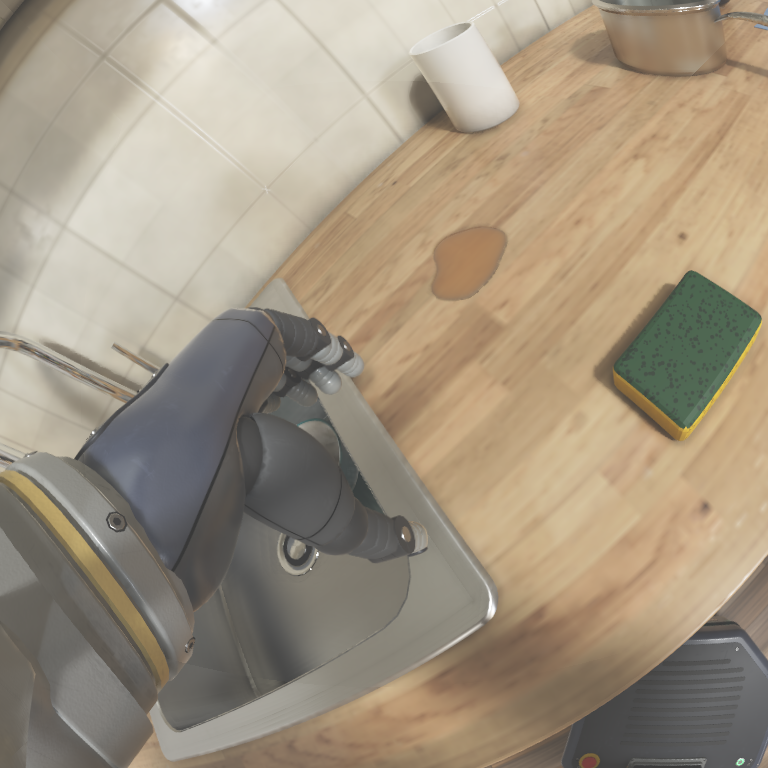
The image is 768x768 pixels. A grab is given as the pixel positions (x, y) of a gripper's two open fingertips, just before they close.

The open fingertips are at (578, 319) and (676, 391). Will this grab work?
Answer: No

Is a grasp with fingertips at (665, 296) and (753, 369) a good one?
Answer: Yes

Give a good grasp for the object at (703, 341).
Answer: [[640, 323], [737, 399]]

